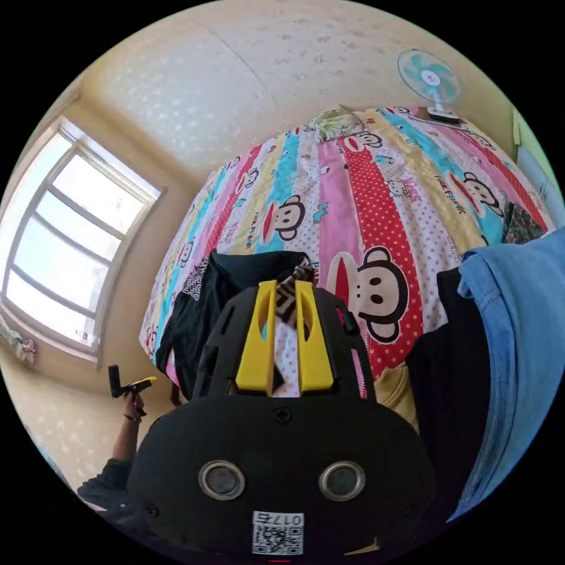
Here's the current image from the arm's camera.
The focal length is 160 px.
What's the length of the vector from the spot at (229,215) to the spot at (199,167), in inches? Leave out the unit.
Answer:
45.3
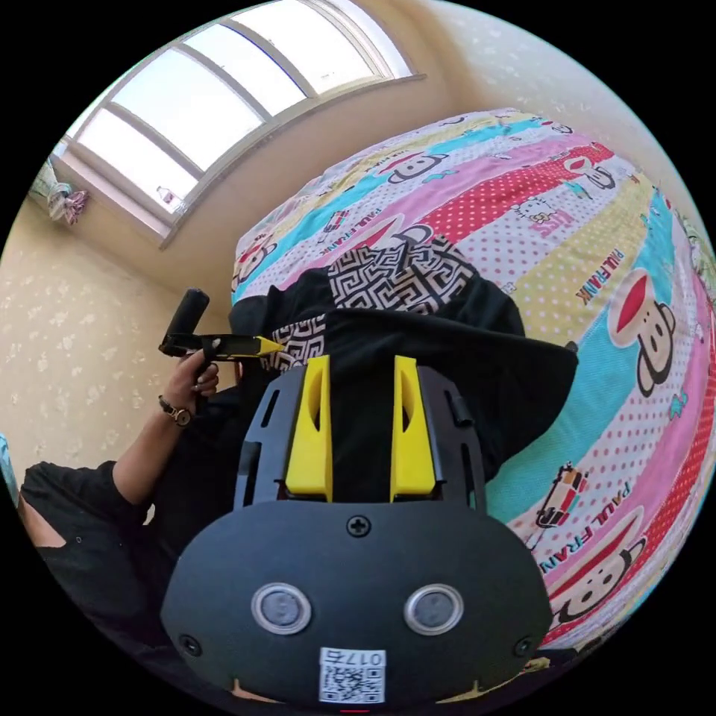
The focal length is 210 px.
What's the length of the vector from the spot at (444,358) to the spot at (233,323), in inches? Leave out the unit.
Answer:
18.0
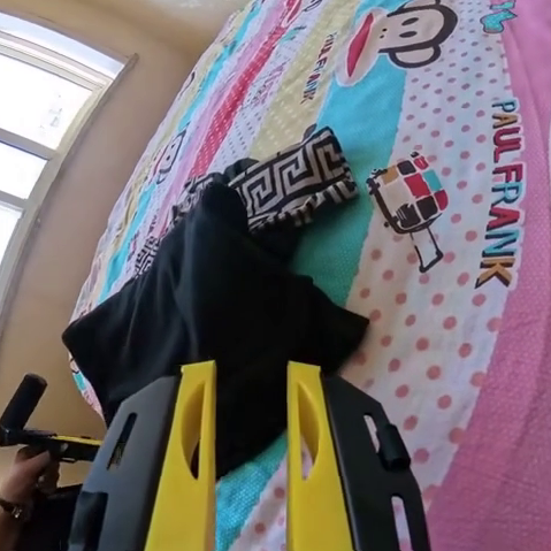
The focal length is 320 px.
What's the length of the vector from the spot at (422,158) to the spot at (101,174), in inches? Leave out the unit.
Answer:
58.6
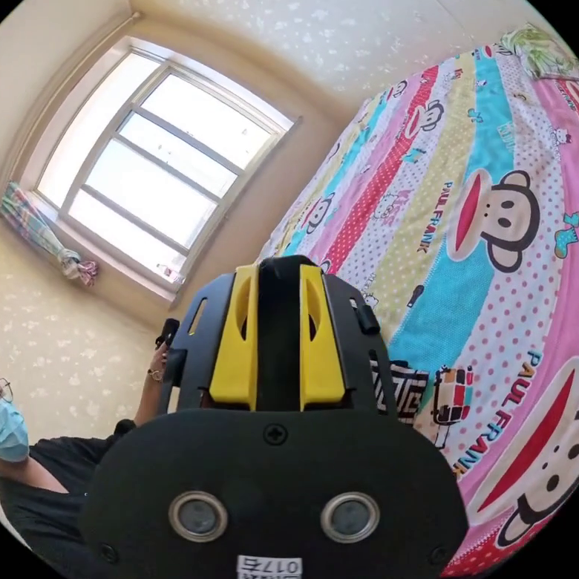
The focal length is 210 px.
What's the length of the vector from the spot at (175,305) to the spot at (240,180), in inches? Leave out the unit.
Answer:
43.9
